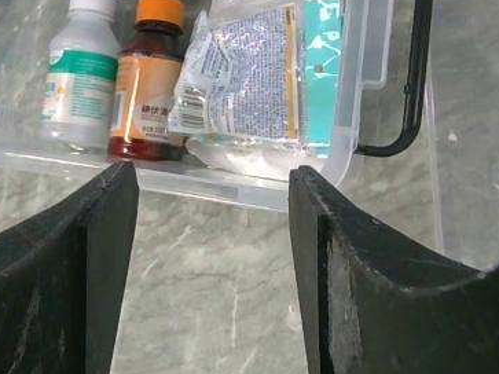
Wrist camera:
In the camera image, with column numbers increasing rightward, does the orange cap at (154,7) have a smaller or larger column number than the gripper?
Answer: smaller
To place a cup beside the black handle at (419,48) on the side away from the white bottle at (83,52), should it go left or right of the black handle at (419,48) in the image?
Answer: right
Suppose the robot wants the black handle at (419,48) dead centre in its view. Should it rotate the camera left or right?
Answer: right
